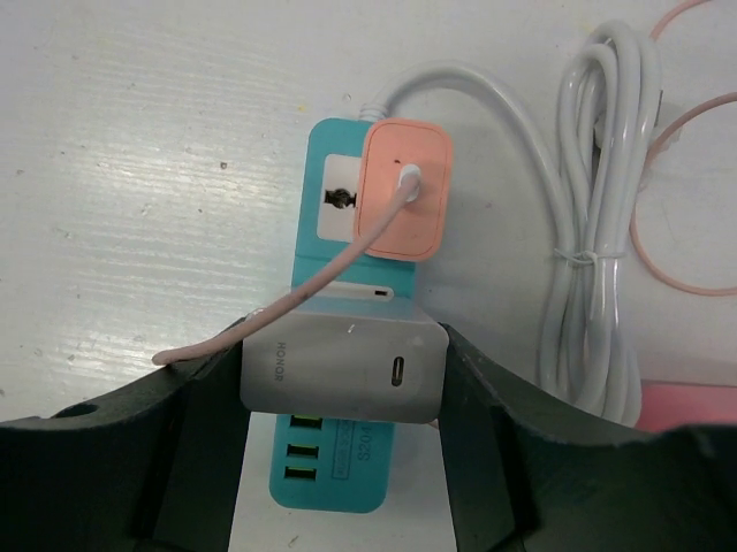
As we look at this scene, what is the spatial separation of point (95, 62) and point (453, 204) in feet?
0.563

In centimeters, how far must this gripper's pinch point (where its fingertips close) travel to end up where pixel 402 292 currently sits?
4.0

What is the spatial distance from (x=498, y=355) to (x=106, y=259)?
187 mm

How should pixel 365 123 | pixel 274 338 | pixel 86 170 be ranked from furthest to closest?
1. pixel 86 170
2. pixel 365 123
3. pixel 274 338

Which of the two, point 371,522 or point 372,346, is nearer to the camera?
point 372,346

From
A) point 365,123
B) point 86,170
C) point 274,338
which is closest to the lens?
point 274,338

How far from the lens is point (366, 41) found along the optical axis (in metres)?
0.204

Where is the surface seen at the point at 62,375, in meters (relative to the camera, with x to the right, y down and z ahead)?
(-0.138, 0.044, 0.202)

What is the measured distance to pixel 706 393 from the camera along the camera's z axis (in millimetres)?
192

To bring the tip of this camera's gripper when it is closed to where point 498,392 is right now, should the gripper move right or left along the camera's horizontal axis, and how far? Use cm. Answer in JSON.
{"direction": "right", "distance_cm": 3.1}

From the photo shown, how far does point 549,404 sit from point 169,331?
17.4 centimetres

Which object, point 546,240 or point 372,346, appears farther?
point 546,240

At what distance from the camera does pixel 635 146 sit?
0.173 meters

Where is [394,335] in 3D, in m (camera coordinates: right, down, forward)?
(0.007, 0.015, 0.120)

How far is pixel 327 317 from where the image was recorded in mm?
119

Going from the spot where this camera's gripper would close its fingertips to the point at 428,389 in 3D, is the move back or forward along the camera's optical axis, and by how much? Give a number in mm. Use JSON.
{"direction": "back", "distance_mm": 27}

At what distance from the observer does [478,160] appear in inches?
8.30

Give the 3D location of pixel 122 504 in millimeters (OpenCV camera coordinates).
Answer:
(-36, 33, 65)

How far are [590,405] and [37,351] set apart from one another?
241 mm

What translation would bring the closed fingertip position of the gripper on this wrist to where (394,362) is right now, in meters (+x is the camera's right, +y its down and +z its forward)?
(0.013, 0.005, -0.029)

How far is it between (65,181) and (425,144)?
164mm

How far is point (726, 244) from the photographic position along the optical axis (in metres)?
0.223

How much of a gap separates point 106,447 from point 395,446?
6.81 inches

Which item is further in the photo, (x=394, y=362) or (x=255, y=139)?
(x=255, y=139)

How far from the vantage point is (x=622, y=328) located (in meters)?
0.180

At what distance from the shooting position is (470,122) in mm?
210

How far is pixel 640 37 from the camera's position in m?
0.177
